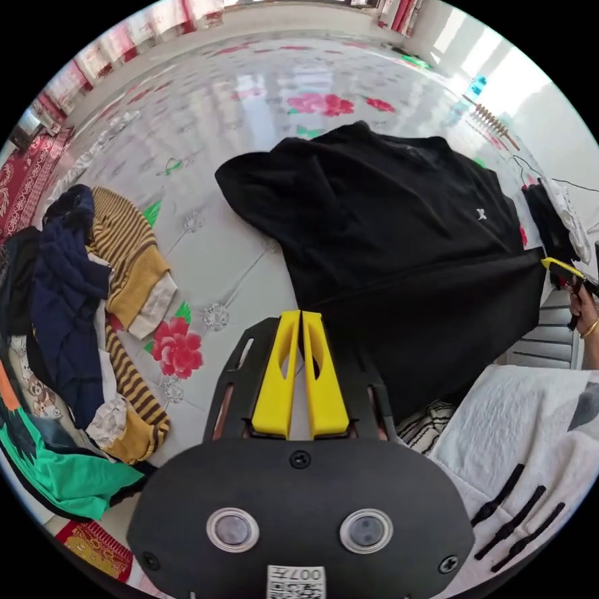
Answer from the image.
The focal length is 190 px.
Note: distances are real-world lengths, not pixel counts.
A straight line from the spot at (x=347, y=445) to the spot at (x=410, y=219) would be 290 mm long.
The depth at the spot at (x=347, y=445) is 46 mm.
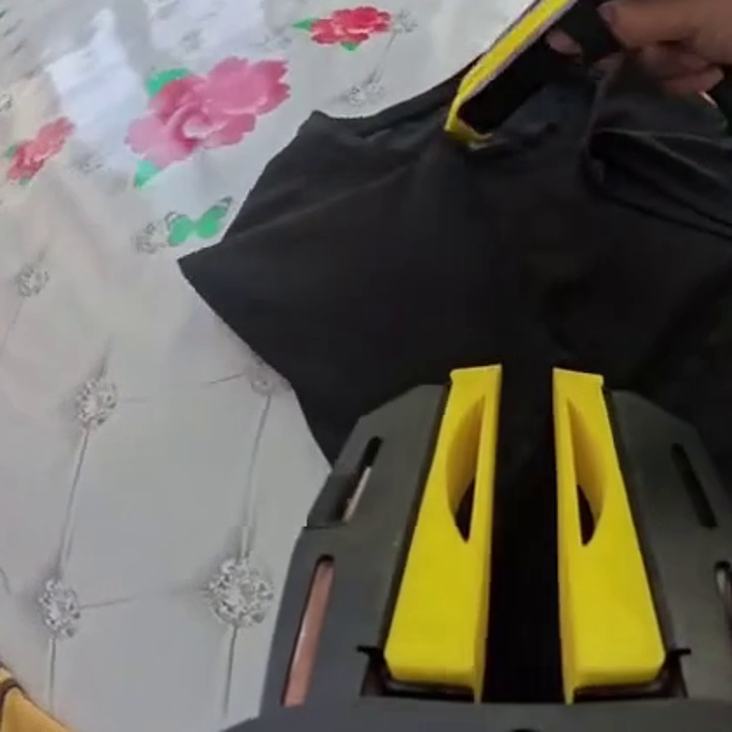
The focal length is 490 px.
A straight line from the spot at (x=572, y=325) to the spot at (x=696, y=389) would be 85 mm long.
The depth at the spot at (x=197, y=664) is 234 mm.
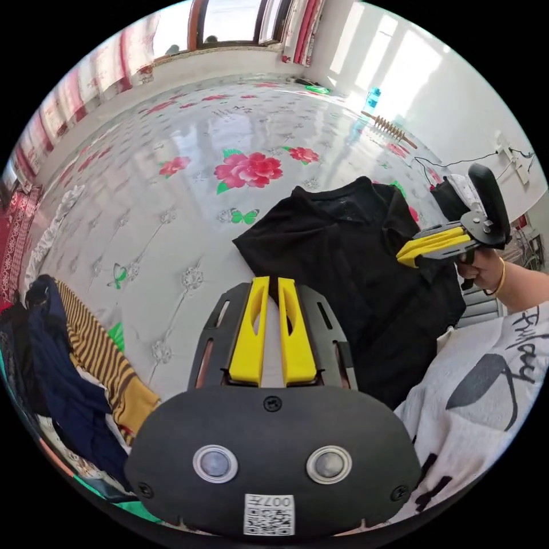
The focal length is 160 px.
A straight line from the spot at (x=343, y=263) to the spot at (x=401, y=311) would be 160 mm long.
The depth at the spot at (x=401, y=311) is 252 mm.
